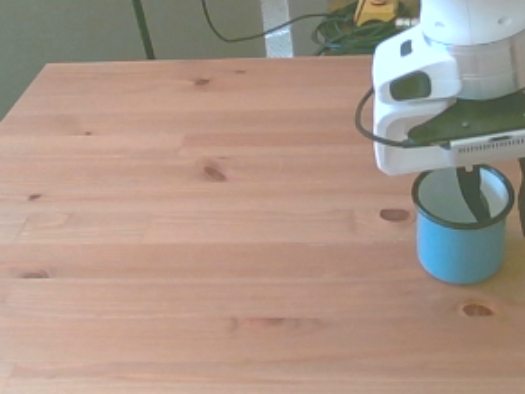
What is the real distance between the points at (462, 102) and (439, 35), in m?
0.065
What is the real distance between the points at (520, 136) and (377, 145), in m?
0.113
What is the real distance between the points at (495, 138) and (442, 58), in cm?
9.4
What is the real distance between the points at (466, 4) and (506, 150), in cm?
14.6
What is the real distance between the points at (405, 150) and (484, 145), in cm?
6.4
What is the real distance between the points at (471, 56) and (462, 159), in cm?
11.2
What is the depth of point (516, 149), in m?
0.563
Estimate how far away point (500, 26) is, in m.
0.479
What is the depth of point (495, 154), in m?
0.567
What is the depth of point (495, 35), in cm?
48.1
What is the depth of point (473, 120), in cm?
55.2
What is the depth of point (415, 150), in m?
0.567
